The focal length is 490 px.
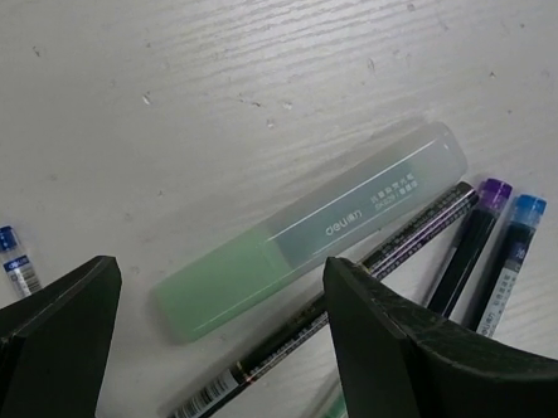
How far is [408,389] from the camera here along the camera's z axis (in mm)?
78

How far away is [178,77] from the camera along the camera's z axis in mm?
173

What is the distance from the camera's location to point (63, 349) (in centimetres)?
9.9

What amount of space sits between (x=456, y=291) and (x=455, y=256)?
0.013 meters

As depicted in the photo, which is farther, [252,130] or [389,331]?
[252,130]

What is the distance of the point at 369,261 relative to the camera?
0.595ft

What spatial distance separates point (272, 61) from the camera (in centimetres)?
17.7

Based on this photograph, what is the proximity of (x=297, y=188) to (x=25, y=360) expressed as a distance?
0.117 meters

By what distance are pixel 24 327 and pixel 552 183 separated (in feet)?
0.609

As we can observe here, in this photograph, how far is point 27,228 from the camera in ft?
0.558

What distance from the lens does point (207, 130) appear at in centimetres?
17.6

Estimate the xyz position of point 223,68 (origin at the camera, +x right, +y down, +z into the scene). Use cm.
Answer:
(-2.0, -5.0, 17.5)

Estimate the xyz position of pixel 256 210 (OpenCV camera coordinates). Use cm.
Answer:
(-0.8, 0.1, 18.0)

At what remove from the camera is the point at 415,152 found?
0.582 feet

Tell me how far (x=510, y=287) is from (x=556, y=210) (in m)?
0.035

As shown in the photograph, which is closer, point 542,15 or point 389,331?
point 389,331
